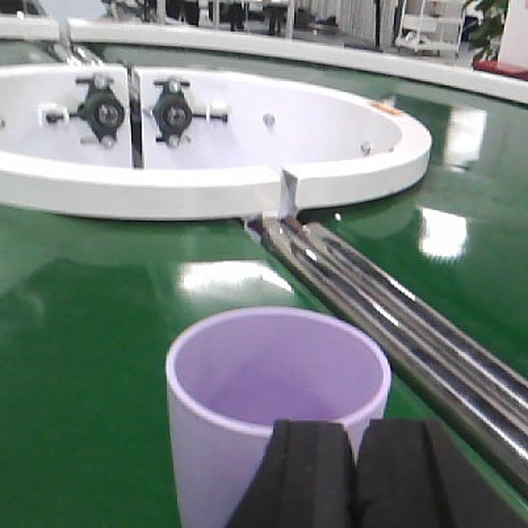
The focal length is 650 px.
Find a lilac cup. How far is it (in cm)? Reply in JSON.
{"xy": [276, 401], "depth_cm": 27.4}
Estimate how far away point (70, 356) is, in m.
0.394
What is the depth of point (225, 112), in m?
1.081
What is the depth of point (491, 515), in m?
0.087
